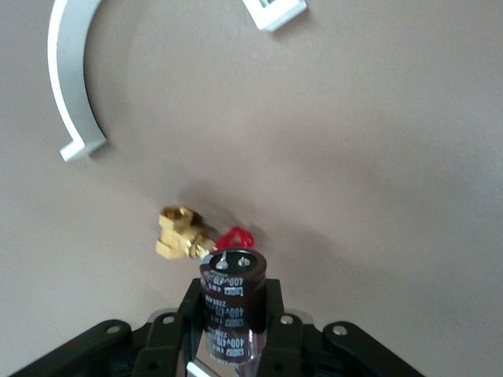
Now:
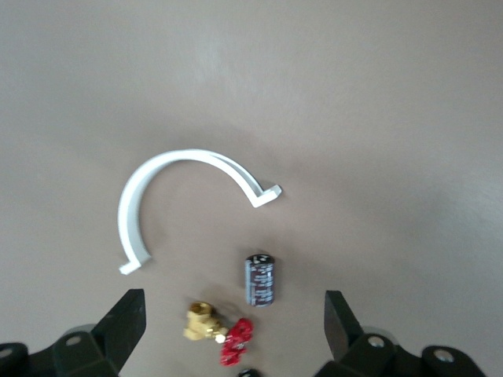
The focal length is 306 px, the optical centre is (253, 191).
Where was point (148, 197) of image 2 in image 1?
[97, 40]
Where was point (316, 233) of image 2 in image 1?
[361, 89]
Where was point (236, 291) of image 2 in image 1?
[229, 189]
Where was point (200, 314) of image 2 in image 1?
[175, 220]
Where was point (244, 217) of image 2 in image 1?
[244, 65]
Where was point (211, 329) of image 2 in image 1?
[191, 242]
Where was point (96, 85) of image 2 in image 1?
out of view
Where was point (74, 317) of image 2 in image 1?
[18, 229]
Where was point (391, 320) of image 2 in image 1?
[468, 236]
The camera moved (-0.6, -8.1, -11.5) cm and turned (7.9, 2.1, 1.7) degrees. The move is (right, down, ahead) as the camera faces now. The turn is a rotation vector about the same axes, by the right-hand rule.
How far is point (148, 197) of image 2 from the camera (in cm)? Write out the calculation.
In image 1: (97, 40)
Lens distortion: small
With the camera's turn undone = (97, 40) rotated by (-7.9, -2.1, -1.7) degrees = (88, 92)
Parallax in y = 92 − 197 = -105 px
Pixels from centre = 92 − 191 = -99 px
Depth = (focal length × move down − pixels from centre × move ahead) ÷ parallax = (306 × (-8.1) − (-99) × (-11.5)) ÷ (-105) = (-2478.6 − 1138.5) ÷ (-105) = -3617.1 ÷ (-105) = 34.4 cm
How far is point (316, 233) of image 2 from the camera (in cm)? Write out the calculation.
In image 1: (361, 89)
Lens distortion: small
With the camera's turn undone = (361, 89) rotated by (-7.9, -2.1, -1.7) degrees = (343, 132)
Parallax in y = 132 − 233 = -101 px
Pixels from centre = 132 − 191 = -59 px
Depth = (focal length × move down − pixels from centre × move ahead) ÷ parallax = (306 × (-8.1) − (-59) × (-11.5)) ÷ (-101) = (-2478.6 − 678.5) ÷ (-101) = -3157.1 ÷ (-101) = 31.3 cm
